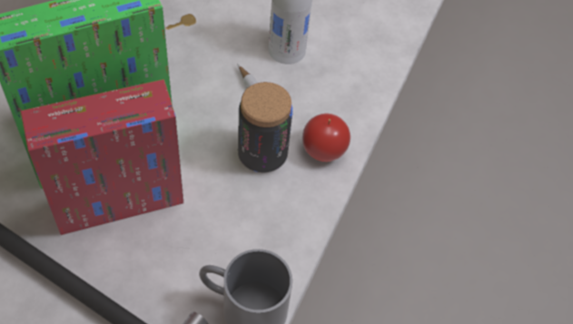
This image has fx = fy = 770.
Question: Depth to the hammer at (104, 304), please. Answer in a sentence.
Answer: The camera is separated from the hammer at (104, 304) by 95.4 cm.

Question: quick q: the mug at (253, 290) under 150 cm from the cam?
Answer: yes

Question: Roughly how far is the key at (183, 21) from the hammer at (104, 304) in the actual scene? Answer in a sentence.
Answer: The distance from the key at (183, 21) to the hammer at (104, 304) is 51.0 cm.

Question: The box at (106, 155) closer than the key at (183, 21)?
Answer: yes

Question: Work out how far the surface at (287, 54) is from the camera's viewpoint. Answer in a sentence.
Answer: The scene depth at the surface at (287, 54) is 120.1 cm.

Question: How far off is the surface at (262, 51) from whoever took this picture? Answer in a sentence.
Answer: The surface at (262, 51) sits 123.3 cm from the camera.

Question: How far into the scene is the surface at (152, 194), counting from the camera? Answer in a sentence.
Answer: The z-distance from the camera to the surface at (152, 194) is 102.2 cm.

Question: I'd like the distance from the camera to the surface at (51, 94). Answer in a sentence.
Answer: Seen from the camera, the surface at (51, 94) lies at a depth of 92.4 cm.

